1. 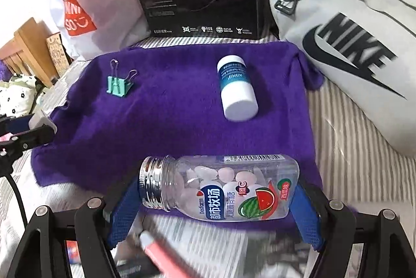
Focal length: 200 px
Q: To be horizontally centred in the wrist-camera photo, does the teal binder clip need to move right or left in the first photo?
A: Right.
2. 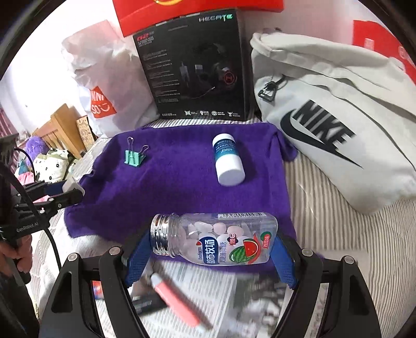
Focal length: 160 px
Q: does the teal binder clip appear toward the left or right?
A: Left.
